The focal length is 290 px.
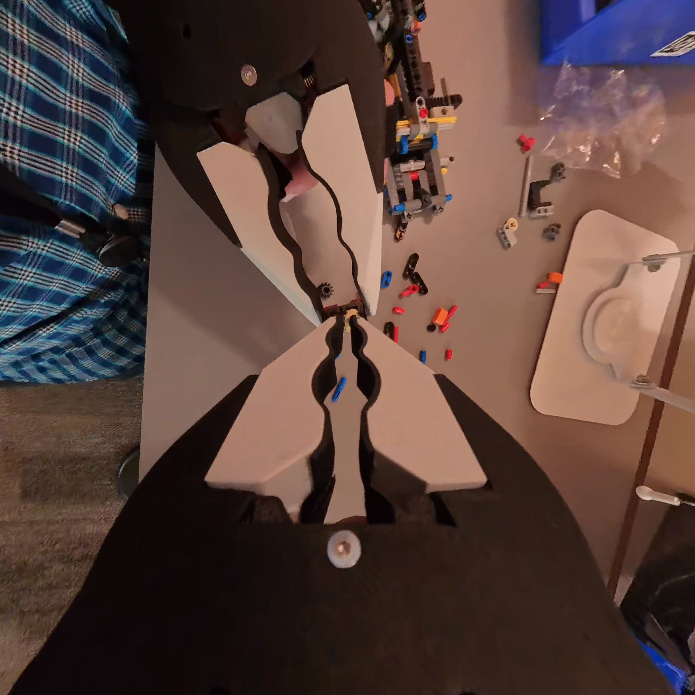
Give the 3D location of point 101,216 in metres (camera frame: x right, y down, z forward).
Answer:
(-0.162, -0.086, 0.192)

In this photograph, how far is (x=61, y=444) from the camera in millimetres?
871

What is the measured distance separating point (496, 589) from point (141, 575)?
0.058m

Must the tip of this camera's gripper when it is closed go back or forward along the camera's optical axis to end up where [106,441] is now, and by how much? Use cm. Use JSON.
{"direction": "forward", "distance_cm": 75.0}

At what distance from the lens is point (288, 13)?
0.330 feet

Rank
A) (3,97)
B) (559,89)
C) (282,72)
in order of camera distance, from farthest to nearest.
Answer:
1. (559,89)
2. (3,97)
3. (282,72)

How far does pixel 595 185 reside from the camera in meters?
0.309

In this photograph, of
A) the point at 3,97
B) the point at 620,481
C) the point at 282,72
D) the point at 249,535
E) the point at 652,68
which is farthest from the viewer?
the point at 620,481

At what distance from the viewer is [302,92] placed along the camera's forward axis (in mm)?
115

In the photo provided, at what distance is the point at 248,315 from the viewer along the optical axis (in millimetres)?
242

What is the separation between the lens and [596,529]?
0.387 meters

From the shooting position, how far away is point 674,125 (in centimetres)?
32.4

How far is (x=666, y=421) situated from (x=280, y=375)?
0.549m

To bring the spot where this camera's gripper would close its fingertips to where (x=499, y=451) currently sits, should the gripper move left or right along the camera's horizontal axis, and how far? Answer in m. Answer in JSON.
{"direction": "right", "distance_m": 0.036}

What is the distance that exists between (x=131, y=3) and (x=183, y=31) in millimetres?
16

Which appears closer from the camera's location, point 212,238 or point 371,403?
point 371,403

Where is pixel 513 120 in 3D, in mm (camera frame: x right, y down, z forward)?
(157, -215, 276)

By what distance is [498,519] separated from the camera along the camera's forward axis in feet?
0.189

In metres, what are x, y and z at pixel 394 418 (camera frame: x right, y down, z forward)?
(0.013, 0.019, 0.079)

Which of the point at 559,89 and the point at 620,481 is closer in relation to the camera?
the point at 559,89

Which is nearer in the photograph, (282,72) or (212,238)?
(282,72)

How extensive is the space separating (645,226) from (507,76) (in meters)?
0.234

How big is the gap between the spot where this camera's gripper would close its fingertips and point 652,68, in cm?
44.7

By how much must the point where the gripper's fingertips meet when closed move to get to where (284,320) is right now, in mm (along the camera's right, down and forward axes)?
(-54, -8, 97)

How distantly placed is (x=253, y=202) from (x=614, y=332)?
0.401m

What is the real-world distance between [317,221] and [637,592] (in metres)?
0.650

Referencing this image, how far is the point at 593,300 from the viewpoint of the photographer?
322 mm
